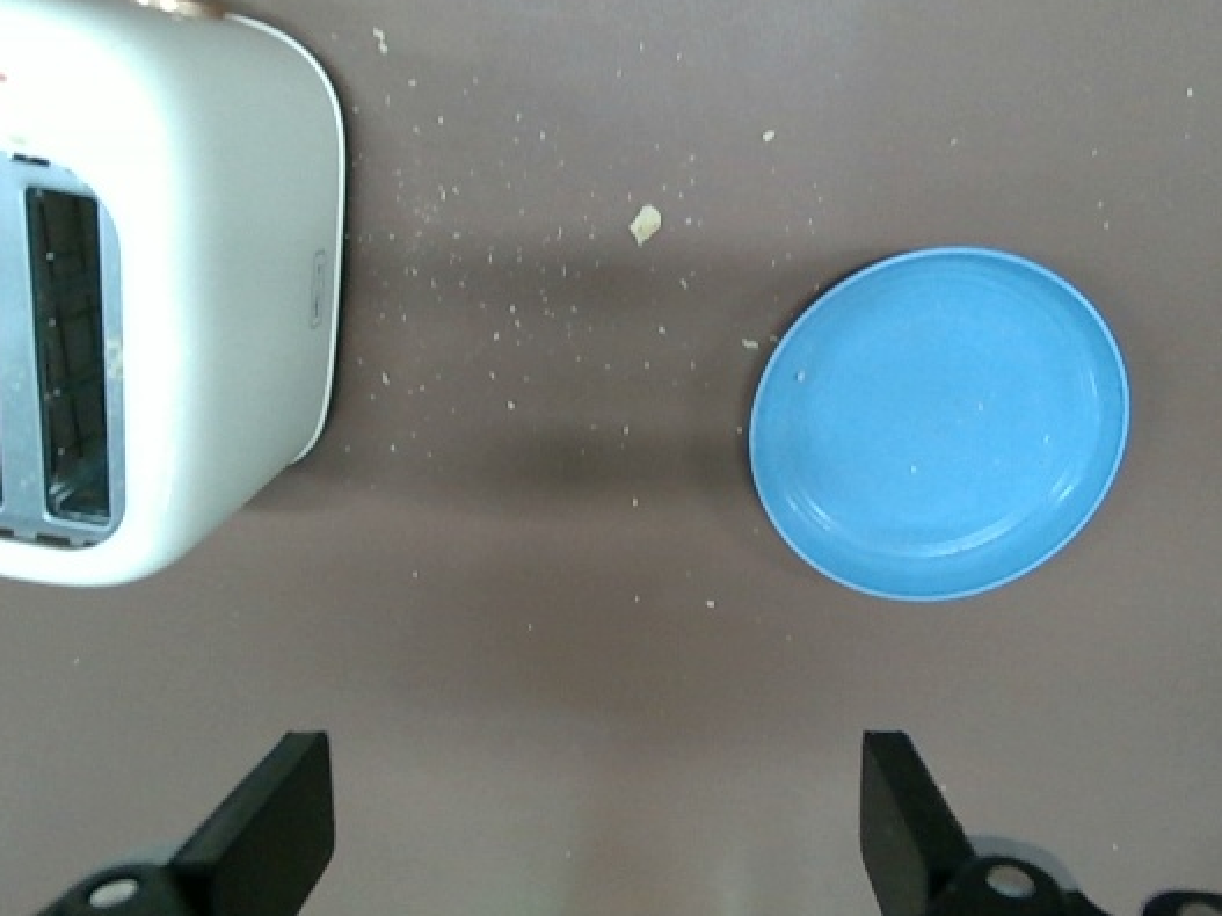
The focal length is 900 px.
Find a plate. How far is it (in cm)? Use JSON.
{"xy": [940, 411], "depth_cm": 48.9}
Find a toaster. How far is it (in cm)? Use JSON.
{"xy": [126, 163], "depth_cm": 30.0}
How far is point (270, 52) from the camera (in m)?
0.391
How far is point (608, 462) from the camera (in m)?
0.507
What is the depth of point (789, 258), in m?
0.466
